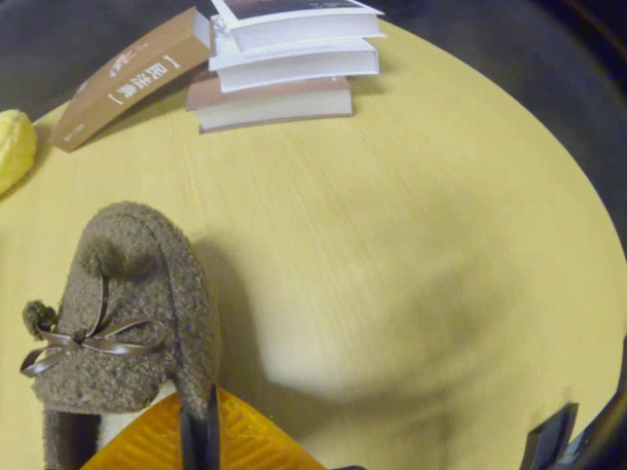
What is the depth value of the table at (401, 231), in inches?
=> ~9.8 inches
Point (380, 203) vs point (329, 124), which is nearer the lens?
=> point (380, 203)
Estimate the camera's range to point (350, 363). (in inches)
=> ~8.0 inches
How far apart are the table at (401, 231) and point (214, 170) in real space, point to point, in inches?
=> ~7.1 inches
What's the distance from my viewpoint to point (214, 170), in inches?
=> ~11.4 inches
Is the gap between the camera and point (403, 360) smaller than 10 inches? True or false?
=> true
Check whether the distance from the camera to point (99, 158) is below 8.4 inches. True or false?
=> false
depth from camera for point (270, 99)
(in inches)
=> ~11.2 inches
